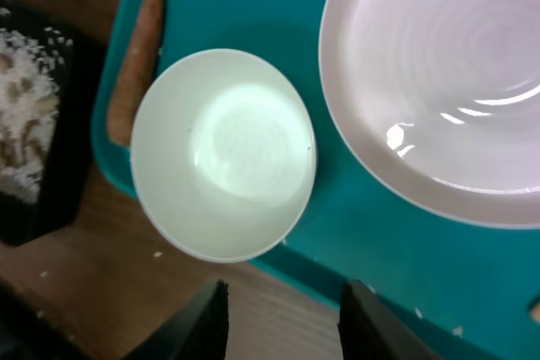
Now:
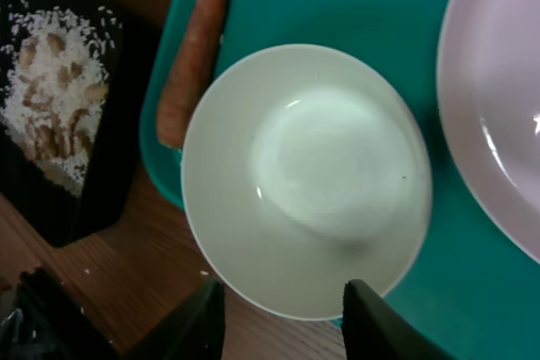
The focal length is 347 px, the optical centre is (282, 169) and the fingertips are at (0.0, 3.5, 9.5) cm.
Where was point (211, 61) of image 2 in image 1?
[152, 69]
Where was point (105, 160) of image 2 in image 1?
[60, 161]
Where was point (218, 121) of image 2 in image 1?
[160, 115]
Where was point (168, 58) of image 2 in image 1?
[114, 68]
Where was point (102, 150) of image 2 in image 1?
[57, 152]
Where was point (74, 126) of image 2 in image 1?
[25, 136]
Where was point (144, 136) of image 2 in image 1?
[95, 139]
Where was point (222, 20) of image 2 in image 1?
[159, 36]
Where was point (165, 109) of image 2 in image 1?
[114, 111]
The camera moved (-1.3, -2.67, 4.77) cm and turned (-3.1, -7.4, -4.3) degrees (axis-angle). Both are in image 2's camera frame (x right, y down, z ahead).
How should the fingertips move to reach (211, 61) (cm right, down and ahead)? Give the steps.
Match in image 1: (152, 69)
Lens distortion: small
Without the rotation = (152, 69) rotated by (3.1, 7.4, 4.3) degrees = (207, 45)
Shift in y = 45 - 61 = -16 px
Pixels from centre = 45 - 169 = -124 px
Depth = (focal length * move down - pixels from centre * move ahead) / shift = (347 * (-2.67) - (-124) * 4.77) / (-16) = (-926.49 - (-591.48)) / (-16) = -335.01 / (-16) = 20.9 cm
Right of the camera = (x - centre x) * depth / focal length = (211 - 282) * 20.9 / 347 = -4.3 cm
Down from the camera = (y - centre y) * depth / focal length = (61 - 169) * 20.9 / 347 = -6.5 cm
From the fingertips = (right, down, depth) - fingertips = (-4.3, -6.5, 20.9) - (0.0, 3.5, 9.5) = (-4.3, -10.0, 11.4) cm
Would the fingertips close on that exact spot? no
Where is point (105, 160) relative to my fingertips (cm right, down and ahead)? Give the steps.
Match in image 1: (60, 161)
Lens distortion: small
Without the rotation = (60, 161) rotated by (3.1, 7.4, 4.3) degrees = (120, 129)
Shift in y = 129 - 160 = -31 px
Pixels from centre = 129 - 169 = -40 px
Depth = (focal length * move down - pixels from centre * move ahead) / shift = (347 * (-2.67) - (-40) * 4.77) / (-31) = (-926.49 - (-190.8)) / (-31) = -735.69 / (-31) = 23.7 cm
Right of the camera = (x - centre x) * depth / focal length = (105 - 282) * 23.7 / 347 = -12.1 cm
Down from the camera = (y - centre y) * depth / focal length = (160 - 169) * 23.7 / 347 = -0.6 cm
From the fingertips = (right, down, depth) - fingertips = (-12.1, -0.6, 23.7) - (0.0, 3.5, 9.5) = (-12.1, -4.1, 14.2) cm
Would the fingertips close on that exact spot? no
